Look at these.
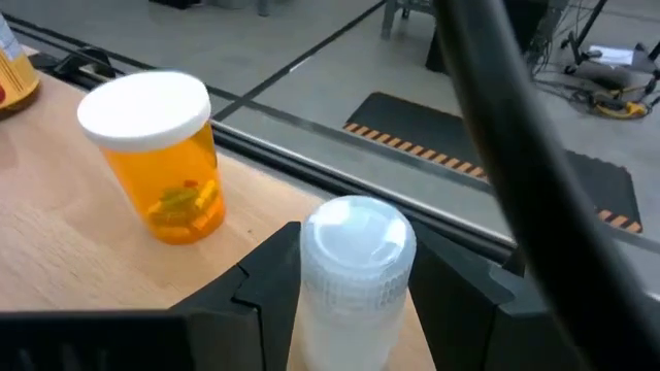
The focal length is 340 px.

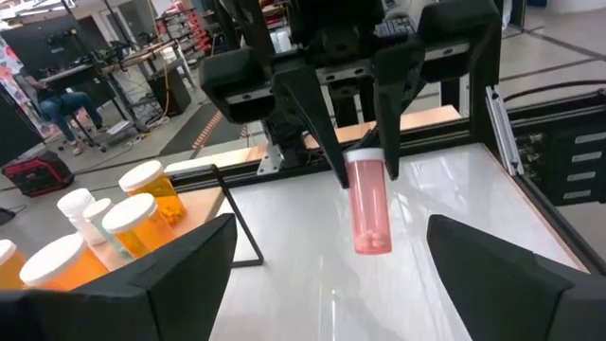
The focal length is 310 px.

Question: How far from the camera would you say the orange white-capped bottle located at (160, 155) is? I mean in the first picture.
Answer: 0.12 metres from the camera.

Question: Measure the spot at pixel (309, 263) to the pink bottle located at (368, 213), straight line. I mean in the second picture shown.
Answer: About 0.28 metres.

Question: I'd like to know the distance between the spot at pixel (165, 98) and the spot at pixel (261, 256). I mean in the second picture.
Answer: The distance is about 4.14 metres.

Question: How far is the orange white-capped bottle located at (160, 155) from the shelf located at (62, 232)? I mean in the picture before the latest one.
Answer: Estimated: 0.09 metres.

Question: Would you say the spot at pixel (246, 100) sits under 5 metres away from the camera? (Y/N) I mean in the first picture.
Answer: Y.

